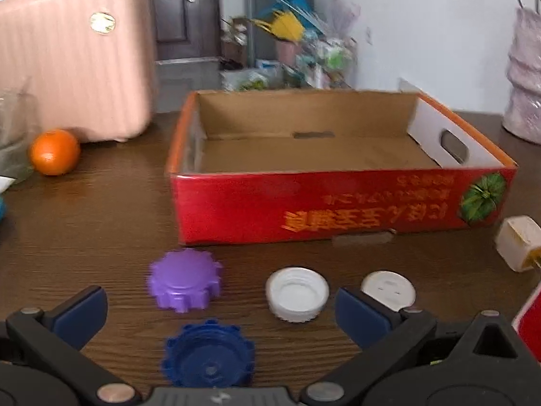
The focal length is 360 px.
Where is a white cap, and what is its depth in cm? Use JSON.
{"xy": [297, 295], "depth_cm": 23.8}
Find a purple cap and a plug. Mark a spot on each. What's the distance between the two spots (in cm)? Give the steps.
Purple cap: pixel (185, 283), depth ≈ 25.0 cm
Plug: pixel (521, 249), depth ≈ 23.2 cm
Difference in the image plane ≈ 29.1 cm
Depth difference = 25.0 − 23.2 = 1.8 cm
Straight-line distance = √(difference in the image plane² + depth difference²) = √(29.1² + 1.8²) = 29.2 cm
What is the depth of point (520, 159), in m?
0.421
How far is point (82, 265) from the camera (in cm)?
29.3
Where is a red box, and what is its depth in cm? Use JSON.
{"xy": [319, 207], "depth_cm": 28.2}
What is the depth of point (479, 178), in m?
0.264
